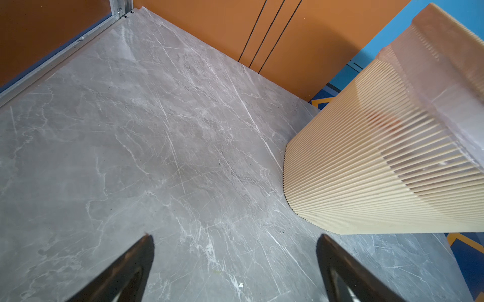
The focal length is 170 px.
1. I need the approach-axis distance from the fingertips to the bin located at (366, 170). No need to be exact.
11 centimetres more.
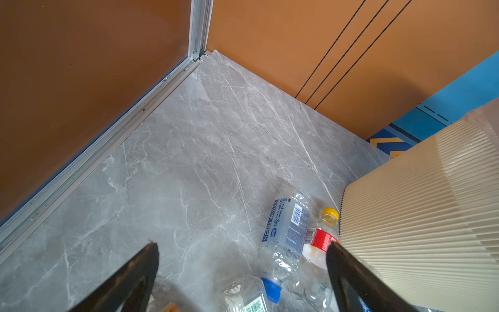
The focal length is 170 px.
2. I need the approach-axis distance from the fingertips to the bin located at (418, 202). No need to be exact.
13 centimetres more.
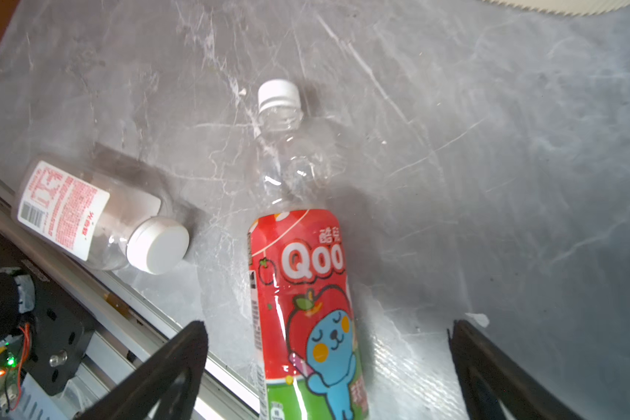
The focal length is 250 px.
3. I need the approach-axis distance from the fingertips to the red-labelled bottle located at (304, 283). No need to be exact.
4 centimetres more.
